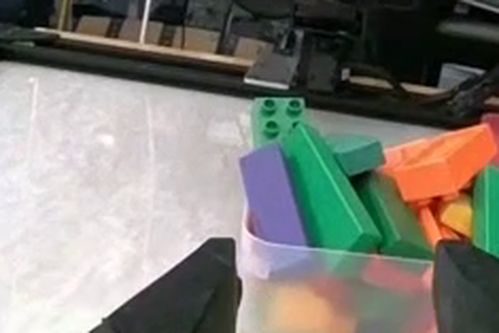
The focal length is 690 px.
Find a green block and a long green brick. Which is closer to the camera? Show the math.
Green block: pixel (340, 230), depth ~ 34.2 cm
Long green brick: pixel (279, 113), depth ~ 43.4 cm
Comparison: 34.2 < 43.4
Closer: green block
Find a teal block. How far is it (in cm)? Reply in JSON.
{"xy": [359, 151], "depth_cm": 37.9}
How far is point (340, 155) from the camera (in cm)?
37.7
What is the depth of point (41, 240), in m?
0.442
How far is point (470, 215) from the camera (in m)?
0.369
